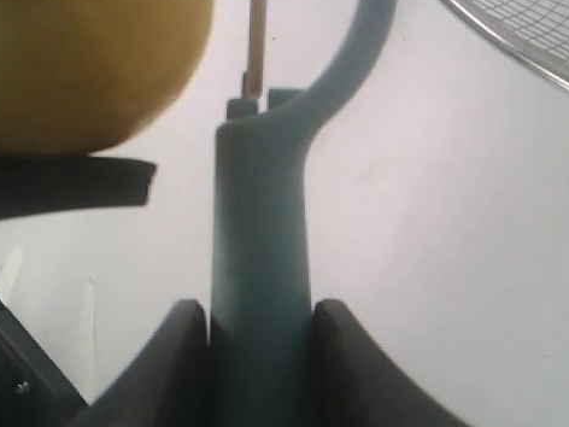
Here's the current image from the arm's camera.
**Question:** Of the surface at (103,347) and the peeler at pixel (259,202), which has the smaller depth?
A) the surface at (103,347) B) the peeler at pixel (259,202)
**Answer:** B) the peeler at pixel (259,202)

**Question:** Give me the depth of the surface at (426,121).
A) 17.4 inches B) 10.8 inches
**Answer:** B) 10.8 inches

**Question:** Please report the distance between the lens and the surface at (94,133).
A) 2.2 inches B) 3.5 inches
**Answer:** B) 3.5 inches

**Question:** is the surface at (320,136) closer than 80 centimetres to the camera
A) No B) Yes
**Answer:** B) Yes

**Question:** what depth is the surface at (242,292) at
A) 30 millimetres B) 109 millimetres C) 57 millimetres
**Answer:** B) 109 millimetres

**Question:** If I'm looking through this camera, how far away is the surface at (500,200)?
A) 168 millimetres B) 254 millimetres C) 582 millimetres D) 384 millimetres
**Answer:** B) 254 millimetres

